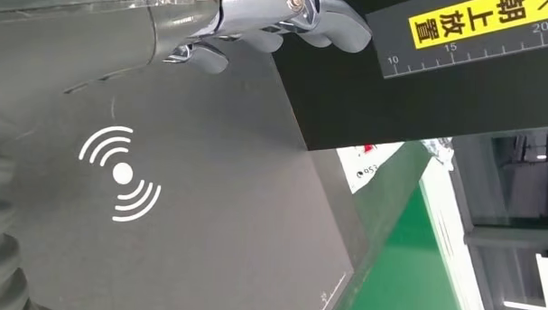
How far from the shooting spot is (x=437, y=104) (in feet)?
0.822

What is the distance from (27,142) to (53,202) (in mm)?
29

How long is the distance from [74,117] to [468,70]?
219 mm

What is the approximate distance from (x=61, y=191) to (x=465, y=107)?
231 millimetres

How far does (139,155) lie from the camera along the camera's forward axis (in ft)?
0.691

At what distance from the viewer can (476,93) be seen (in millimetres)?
234

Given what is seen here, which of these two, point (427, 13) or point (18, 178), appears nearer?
point (18, 178)

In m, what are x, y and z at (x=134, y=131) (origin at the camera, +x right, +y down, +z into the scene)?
(-0.076, -0.013, 0.209)

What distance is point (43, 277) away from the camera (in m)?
0.169

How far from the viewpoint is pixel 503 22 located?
20.8 cm

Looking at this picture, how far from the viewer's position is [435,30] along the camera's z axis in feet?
0.753

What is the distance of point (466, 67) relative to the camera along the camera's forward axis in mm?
230

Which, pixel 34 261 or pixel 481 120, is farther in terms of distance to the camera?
pixel 481 120

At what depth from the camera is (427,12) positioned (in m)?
0.227

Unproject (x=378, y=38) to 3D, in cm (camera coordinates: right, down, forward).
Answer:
(6.8, -7.6, 25.1)

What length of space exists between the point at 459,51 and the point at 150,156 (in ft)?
0.622

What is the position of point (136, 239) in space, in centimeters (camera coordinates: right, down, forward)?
(-7.2, 4.4, 20.6)

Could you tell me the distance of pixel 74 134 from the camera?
18.4 cm

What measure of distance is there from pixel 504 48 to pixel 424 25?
4.5 centimetres

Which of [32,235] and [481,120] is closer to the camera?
[32,235]

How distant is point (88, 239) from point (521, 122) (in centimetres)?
24.4
